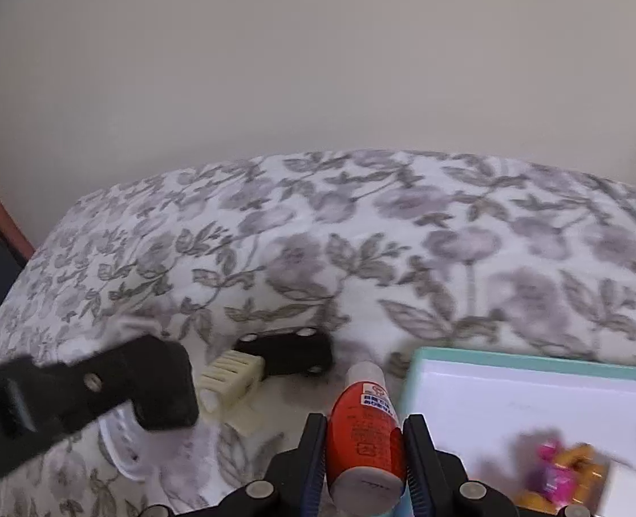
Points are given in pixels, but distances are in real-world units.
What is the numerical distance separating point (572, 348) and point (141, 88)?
2.260 ft

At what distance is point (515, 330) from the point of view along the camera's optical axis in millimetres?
224

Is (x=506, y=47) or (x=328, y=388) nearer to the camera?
(x=328, y=388)

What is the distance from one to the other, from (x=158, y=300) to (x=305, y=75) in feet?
1.065

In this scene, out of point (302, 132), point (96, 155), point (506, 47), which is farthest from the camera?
point (96, 155)

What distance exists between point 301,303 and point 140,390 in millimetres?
203

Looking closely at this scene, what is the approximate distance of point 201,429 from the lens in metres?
0.237

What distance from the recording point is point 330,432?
0.104m

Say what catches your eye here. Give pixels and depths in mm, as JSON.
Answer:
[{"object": "orange glue bottle", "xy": [364, 444], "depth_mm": 94}, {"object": "teal-rimmed white box", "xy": [572, 372], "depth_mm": 172}, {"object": "cream plastic clip", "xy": [233, 390], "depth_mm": 206}, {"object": "black toy car", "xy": [292, 352], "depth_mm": 236}]

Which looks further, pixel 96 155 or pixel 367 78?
pixel 96 155

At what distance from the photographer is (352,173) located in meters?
0.414

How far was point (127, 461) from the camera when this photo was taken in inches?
4.27

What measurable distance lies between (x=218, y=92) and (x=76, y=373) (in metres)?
0.495

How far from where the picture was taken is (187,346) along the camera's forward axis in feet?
0.976

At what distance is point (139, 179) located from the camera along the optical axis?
2.159 ft

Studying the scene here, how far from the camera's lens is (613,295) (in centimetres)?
21.5

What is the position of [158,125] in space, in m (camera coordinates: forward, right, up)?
(0.553, -0.285, 0.249)

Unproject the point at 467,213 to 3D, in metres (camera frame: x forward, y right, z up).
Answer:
(0.320, 0.143, 0.049)
